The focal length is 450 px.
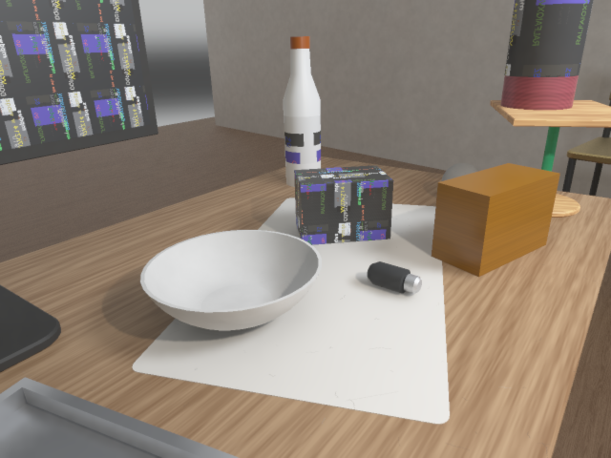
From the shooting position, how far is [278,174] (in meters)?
0.823

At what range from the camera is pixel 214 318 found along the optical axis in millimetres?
323

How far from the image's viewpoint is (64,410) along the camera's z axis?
279 mm

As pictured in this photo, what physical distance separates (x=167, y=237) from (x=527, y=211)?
415mm

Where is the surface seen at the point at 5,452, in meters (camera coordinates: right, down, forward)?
(-0.174, 0.130, 0.259)

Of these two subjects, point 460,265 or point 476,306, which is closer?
point 476,306

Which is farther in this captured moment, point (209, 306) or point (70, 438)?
point (209, 306)

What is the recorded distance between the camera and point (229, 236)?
45.6 cm

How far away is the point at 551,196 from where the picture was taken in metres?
0.480

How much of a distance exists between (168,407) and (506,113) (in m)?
0.506

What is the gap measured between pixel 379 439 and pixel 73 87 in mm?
388

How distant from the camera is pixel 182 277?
420 mm

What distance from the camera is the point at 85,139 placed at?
42.6 centimetres

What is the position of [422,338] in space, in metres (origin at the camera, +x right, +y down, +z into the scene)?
(0.093, 0.087, 0.353)

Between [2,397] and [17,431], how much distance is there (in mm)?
25

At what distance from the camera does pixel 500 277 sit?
1.453ft

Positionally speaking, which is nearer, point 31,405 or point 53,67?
point 31,405
